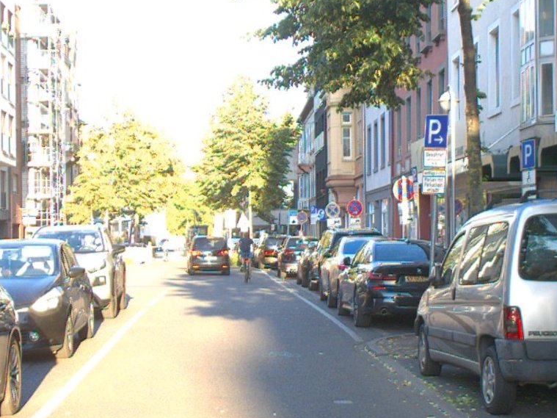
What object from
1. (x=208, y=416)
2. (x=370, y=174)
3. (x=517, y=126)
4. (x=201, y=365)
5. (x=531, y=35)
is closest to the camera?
(x=208, y=416)

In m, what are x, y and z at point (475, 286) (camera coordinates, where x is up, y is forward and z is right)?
(-0.68, 10.89, 1.81)

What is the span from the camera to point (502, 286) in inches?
400

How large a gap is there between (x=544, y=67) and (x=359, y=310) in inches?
290

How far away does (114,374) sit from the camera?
1302 centimetres

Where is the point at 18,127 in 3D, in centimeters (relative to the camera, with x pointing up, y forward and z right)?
(503, 7696, -1690)

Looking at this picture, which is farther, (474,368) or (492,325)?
(474,368)

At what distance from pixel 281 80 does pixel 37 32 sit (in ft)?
212

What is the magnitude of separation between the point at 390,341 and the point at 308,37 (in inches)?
176

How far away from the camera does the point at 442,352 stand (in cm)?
1236

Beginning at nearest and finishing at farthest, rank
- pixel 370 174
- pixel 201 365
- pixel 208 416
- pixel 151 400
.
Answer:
pixel 208 416 < pixel 151 400 < pixel 201 365 < pixel 370 174

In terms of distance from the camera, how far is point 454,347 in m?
11.8

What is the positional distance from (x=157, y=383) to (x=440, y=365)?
3052 mm

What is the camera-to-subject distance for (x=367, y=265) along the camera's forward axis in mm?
20341

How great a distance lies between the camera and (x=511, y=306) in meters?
9.95

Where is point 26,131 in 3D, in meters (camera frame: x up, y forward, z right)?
(4.84, 77.86, -16.55)

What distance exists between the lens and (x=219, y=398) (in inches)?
442

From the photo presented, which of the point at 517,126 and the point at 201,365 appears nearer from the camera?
the point at 201,365

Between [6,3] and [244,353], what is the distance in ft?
184

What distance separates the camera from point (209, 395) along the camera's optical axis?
11547 millimetres

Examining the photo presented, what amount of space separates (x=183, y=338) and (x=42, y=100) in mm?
61762

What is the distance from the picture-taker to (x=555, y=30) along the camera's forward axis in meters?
24.1

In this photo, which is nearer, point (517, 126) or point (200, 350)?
point (200, 350)
